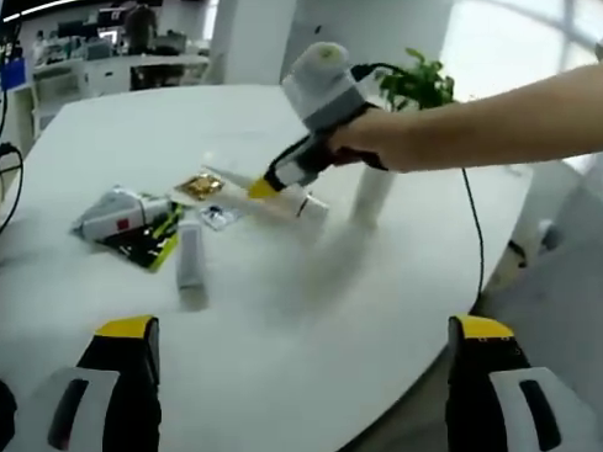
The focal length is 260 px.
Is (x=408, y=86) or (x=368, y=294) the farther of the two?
(x=408, y=86)

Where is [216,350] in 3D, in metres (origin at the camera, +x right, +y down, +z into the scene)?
(-0.074, 0.111, 0.204)

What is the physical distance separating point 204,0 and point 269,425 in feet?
21.81

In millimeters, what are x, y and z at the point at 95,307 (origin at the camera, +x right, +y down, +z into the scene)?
(-205, 87, 193)

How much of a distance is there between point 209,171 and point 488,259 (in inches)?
20.44

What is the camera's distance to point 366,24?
7.641 ft

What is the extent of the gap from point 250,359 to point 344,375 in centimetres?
8.4

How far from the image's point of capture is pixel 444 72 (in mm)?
1946

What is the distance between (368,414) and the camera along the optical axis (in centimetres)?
17.7

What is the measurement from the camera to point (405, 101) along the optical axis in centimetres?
93.6

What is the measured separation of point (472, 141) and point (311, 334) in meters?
0.23

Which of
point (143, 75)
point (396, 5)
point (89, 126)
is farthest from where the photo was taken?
point (143, 75)

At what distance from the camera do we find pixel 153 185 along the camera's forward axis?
1.192ft

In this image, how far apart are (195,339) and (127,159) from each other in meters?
0.38

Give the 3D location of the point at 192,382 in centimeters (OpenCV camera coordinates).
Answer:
(-8.8, 13.1, 17.5)

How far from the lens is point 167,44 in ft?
7.62

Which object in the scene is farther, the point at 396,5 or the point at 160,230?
the point at 396,5

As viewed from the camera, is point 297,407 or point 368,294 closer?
point 297,407

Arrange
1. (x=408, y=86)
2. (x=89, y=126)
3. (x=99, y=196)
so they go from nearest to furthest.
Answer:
(x=99, y=196)
(x=89, y=126)
(x=408, y=86)

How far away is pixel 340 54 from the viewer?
197mm

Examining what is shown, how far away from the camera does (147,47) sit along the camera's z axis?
8.453 ft

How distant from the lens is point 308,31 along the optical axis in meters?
2.97

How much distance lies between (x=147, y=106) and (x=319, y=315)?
802 millimetres
